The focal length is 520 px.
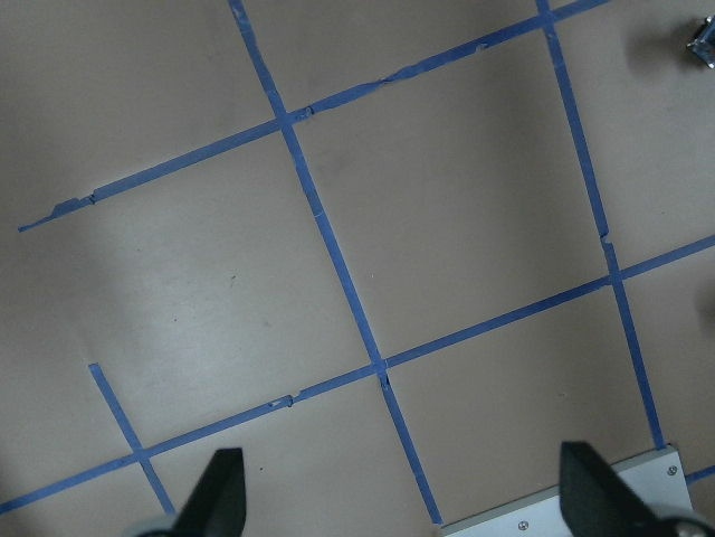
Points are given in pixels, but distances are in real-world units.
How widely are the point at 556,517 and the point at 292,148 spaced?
454mm

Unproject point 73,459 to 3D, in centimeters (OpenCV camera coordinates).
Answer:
(-27.8, 18.5, 50.2)

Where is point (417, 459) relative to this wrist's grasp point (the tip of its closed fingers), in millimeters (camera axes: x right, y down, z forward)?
(46, 133, 360)

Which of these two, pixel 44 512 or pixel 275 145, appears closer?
pixel 275 145

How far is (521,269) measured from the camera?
1.589 feet

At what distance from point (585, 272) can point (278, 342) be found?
29.6 cm

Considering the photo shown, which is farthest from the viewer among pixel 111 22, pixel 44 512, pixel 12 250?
pixel 44 512

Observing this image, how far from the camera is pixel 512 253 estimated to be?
0.481 m

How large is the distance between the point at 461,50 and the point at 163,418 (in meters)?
0.432

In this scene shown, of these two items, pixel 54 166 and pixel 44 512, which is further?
pixel 44 512

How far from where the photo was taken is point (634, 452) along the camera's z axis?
0.532m

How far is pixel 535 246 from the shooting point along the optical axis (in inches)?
18.92

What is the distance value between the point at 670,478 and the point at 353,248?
0.407 m

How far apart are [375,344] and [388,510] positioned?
0.593ft

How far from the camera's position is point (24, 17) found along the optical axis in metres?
0.418

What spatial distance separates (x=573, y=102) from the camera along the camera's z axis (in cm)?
45.5

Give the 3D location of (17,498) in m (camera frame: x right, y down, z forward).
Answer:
(-0.337, 0.226, 0.507)

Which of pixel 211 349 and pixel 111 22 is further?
pixel 211 349

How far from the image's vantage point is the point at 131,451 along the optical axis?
503mm

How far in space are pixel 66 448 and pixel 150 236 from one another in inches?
8.92

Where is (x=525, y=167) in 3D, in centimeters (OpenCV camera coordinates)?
(14.8, -9.1, 46.5)

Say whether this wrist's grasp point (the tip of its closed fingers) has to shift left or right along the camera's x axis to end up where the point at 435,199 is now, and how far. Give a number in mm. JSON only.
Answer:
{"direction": "right", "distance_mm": 56}

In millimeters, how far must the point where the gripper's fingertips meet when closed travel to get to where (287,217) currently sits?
329

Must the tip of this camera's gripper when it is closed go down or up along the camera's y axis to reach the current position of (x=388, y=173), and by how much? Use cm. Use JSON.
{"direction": "up", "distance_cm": 14.1}

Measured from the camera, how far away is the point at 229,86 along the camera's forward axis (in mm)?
438

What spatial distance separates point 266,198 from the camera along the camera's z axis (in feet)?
1.505

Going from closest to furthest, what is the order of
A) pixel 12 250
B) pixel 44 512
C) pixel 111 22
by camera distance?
pixel 111 22 → pixel 12 250 → pixel 44 512
